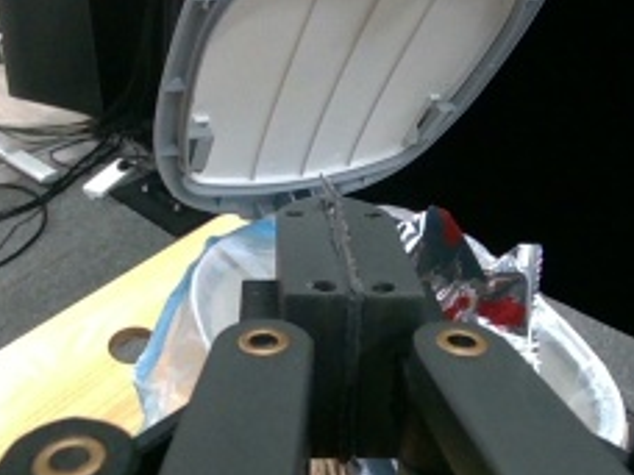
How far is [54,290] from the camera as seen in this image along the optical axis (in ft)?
4.77

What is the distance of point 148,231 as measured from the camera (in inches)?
66.91

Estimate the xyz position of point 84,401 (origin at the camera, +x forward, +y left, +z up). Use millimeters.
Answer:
(510, 203, -143)

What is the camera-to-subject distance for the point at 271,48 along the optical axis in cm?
26.3

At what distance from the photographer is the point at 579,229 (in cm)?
139.9

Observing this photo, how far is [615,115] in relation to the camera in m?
1.23

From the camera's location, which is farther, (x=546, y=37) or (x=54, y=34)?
(x=54, y=34)

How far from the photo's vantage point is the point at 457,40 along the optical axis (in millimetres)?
315

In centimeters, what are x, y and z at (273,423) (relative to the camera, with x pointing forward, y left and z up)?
(6.2, 0.5, -2.0)

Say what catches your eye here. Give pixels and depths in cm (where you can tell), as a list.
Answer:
- foil packet (485, 290)
- blue-edged liner (179, 320): 30.6 cm
- raised lid (354, 51): 29.1 cm

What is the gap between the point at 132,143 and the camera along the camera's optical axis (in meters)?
2.06

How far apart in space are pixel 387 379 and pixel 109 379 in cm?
49.9

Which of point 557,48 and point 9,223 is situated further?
point 9,223

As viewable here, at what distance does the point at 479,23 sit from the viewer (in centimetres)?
31.0

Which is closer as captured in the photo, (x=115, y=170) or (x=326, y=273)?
(x=326, y=273)

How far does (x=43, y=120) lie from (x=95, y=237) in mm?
725

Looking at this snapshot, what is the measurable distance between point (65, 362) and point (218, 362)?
1.732 feet

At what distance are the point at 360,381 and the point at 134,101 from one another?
1.98 metres
